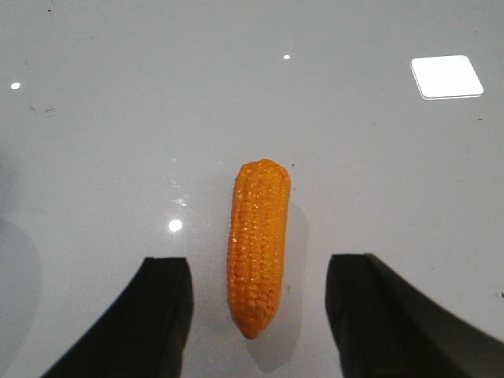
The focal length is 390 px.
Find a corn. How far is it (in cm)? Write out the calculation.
Location: (263, 181)
Endpoints: (249, 338), (264, 160)
Size in pixels = √((264 - 249)² + (338 - 160)²) = 179 px
Real size ≈ 13.4 cm
Depth = focal length × real size / size in pixels = 390 × 13.4 / 179 = 29.2 cm
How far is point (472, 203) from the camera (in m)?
0.323
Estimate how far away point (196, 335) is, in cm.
27.9
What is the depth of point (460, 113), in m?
0.382
